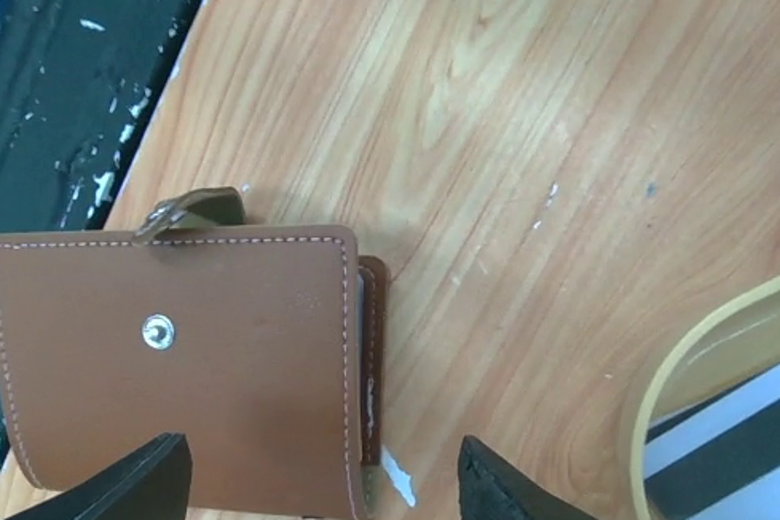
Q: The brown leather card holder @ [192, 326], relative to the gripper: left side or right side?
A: Left
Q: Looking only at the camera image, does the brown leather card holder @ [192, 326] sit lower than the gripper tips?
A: No
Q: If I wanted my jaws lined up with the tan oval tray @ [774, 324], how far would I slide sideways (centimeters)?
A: 10.9 cm to the right
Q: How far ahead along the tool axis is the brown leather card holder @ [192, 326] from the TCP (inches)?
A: 1.5 in
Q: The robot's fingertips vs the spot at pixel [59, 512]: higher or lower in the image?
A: Higher
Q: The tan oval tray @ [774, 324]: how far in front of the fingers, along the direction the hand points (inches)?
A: 1.2 in
